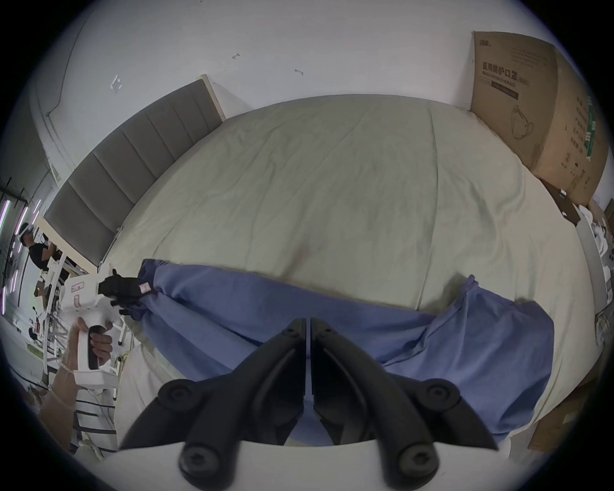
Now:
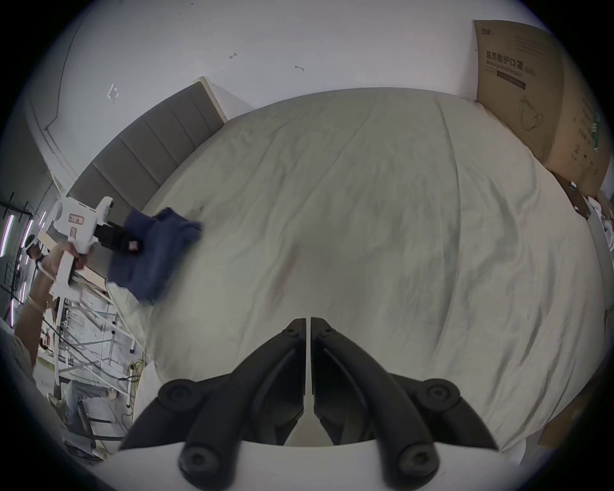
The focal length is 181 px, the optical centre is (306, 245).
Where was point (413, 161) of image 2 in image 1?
[396, 163]
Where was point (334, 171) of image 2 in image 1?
[320, 170]
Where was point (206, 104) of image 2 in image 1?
[206, 102]
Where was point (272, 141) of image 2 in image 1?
[266, 141]
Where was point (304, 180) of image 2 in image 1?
[292, 178]
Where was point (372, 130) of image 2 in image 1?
[360, 134]
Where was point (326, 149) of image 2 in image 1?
[315, 150]
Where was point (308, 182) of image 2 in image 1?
[296, 179]
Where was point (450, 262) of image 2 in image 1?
[422, 253]
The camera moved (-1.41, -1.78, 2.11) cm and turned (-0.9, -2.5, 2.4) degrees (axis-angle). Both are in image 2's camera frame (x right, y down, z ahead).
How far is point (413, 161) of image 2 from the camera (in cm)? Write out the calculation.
Same point in image 1: (396, 163)
Lens distortion: too large to triangulate
Depth: about 26.1 cm
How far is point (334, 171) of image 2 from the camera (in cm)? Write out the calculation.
Same point in image 1: (320, 170)
Lens distortion: small
Without the rotation = (320, 170) rotated by (0.9, 2.5, -2.4) degrees = (325, 166)
Disparity in x = 325 - 334 = -9 px, too small to triangulate
Depth: about 29.5 cm
